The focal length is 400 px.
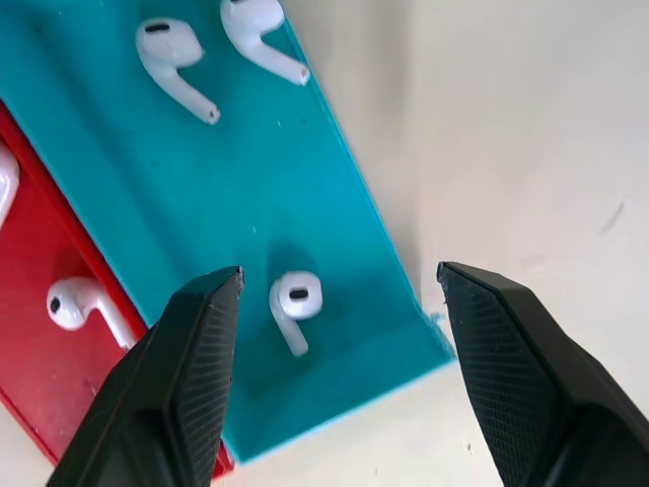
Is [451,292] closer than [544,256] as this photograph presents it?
Yes

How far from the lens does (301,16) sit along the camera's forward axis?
0.481 ft

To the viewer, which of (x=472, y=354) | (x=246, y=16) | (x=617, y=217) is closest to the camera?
(x=472, y=354)

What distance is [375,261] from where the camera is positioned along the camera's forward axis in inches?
6.89

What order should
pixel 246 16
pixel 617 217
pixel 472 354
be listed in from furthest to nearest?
1. pixel 617 217
2. pixel 246 16
3. pixel 472 354

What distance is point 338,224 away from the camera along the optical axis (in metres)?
0.17

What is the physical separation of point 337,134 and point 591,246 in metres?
0.13

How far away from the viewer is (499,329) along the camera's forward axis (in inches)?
2.86

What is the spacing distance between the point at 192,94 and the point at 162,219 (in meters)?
0.05

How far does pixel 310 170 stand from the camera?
0.538 feet

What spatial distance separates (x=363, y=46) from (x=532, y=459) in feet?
0.47

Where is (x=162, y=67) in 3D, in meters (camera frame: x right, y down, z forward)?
(-0.054, -0.062, 0.139)

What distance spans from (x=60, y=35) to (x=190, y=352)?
14.4 centimetres

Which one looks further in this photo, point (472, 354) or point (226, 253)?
point (226, 253)

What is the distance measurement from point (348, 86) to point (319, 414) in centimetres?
13.1

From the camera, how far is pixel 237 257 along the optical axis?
16.9 cm

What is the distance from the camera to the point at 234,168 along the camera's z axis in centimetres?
16.0

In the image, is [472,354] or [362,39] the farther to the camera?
[362,39]

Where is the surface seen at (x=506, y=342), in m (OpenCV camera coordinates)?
(0.033, 0.018, 0.070)

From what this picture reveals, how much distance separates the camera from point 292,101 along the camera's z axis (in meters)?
0.15

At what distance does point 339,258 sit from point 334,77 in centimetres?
7.3

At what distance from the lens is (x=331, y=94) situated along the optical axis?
6.17 inches

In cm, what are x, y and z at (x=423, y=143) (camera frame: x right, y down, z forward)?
(4.3, -4.1, 16.4)
